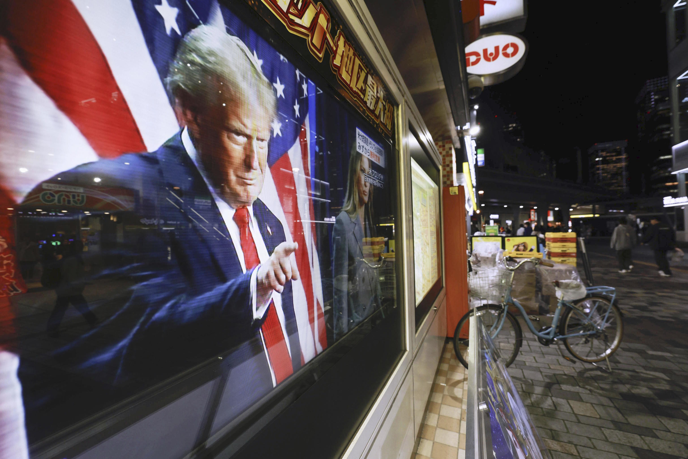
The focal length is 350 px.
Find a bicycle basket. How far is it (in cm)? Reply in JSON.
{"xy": [490, 284], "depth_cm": 296.4}
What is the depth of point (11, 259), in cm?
44.6
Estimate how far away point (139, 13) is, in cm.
56.3
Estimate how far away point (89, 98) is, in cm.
50.7
